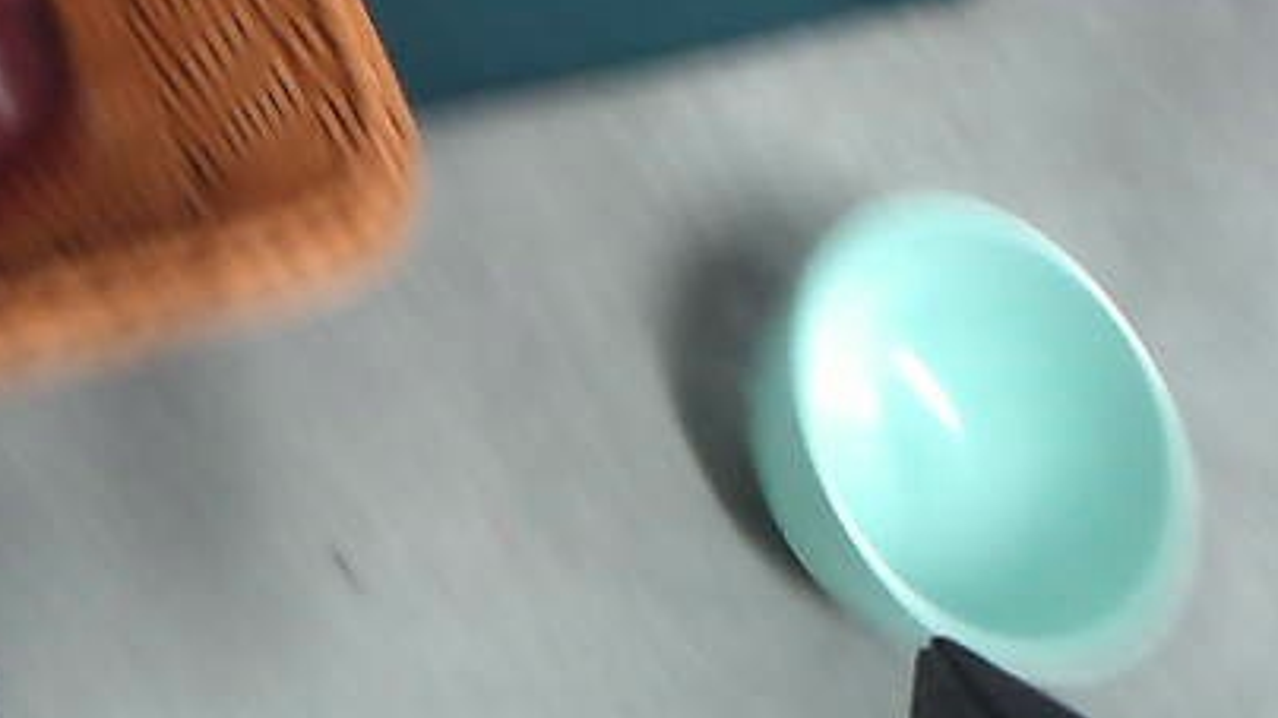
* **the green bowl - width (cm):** 12.5
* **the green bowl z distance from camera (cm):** 42.5
